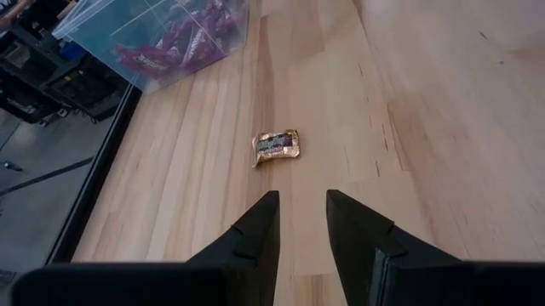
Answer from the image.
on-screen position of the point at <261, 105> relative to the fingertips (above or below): above
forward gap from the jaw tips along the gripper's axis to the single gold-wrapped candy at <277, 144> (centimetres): 15
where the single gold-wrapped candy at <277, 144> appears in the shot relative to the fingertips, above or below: above
